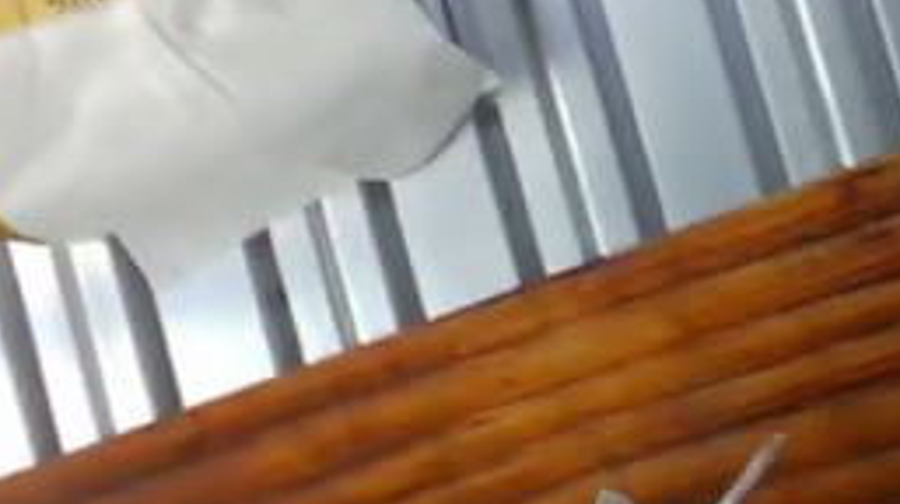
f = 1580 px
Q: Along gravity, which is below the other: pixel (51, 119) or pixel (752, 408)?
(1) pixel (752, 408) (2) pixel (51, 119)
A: (1) pixel (752, 408)
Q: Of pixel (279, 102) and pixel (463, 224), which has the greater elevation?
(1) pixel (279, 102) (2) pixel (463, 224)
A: (1) pixel (279, 102)
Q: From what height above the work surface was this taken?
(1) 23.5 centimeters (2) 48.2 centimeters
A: (2) 48.2 centimeters
